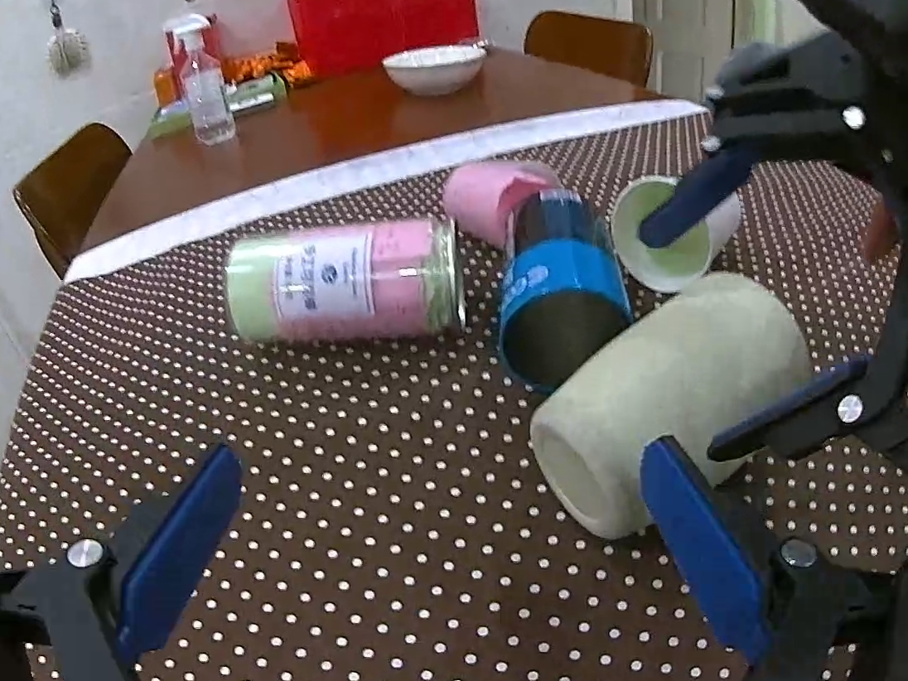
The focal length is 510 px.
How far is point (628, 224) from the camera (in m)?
0.32
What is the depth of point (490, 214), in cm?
33.4
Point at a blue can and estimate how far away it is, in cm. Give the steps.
Location: (565, 304)
Edges: (500, 290), (625, 290)
Size in pixels = 625 − 500 = 125 px
Real size ≈ 6.0 cm
Distance = focal length × real size ÷ size in pixels = 510 × 6.0 ÷ 125 = 24.5 cm
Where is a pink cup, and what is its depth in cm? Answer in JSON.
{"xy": [482, 191], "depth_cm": 34.3}
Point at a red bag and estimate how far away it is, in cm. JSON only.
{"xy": [390, 1], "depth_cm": 98.2}
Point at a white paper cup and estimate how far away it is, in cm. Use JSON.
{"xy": [666, 270], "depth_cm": 31.6}
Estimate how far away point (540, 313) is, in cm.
23.7
